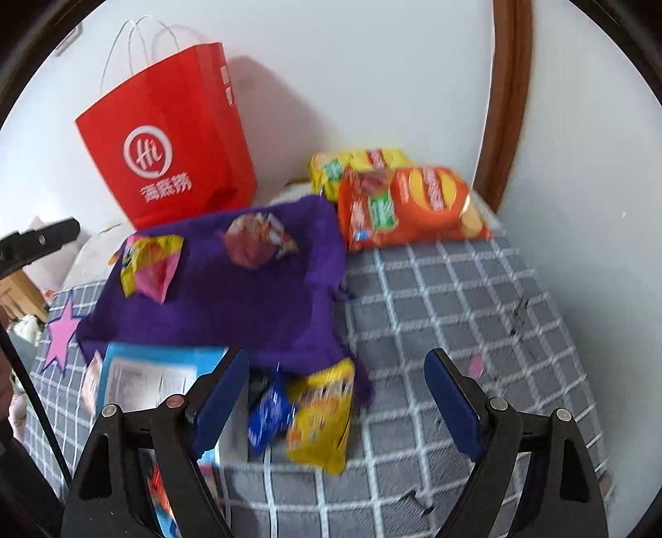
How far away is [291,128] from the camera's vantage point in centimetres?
37.1

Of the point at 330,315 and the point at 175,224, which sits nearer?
the point at 330,315

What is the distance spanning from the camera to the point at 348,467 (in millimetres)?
164

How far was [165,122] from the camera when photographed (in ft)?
0.711

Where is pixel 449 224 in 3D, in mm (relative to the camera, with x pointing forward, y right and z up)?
(283, 137, 69)

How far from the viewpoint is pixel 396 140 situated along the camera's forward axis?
41.0 cm

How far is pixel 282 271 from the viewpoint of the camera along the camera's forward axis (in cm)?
28.9

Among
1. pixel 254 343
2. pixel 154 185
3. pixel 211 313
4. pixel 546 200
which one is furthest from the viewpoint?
pixel 546 200

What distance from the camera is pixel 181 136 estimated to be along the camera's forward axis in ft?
0.787

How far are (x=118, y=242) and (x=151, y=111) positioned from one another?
314 millimetres

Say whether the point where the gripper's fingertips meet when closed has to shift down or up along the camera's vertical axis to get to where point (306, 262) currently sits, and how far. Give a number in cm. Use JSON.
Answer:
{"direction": "up", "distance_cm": 5.8}

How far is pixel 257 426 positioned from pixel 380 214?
24.5cm

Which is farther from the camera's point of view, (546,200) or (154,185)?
(546,200)

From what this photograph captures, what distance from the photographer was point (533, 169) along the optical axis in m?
0.330

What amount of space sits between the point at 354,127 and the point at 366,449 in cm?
45.3

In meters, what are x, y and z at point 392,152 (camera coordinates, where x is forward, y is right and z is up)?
(0.362, 0.090, 0.204)

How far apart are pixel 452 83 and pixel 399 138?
0.511ft

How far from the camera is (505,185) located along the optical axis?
1.399ft

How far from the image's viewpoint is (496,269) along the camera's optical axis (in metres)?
0.274

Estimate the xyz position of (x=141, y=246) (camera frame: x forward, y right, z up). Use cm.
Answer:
(26.3, -25.7, 4.6)

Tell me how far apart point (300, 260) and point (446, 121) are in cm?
38.2

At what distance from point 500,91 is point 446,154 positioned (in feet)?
0.612

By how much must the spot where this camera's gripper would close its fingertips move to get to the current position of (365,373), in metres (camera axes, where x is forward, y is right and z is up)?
(0.082, 0.025, -0.044)

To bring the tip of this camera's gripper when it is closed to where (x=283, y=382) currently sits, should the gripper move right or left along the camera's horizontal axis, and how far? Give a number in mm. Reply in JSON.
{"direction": "left", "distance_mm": 43}

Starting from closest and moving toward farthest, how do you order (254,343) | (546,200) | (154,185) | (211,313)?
(254,343), (211,313), (154,185), (546,200)

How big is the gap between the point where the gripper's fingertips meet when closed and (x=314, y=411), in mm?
58
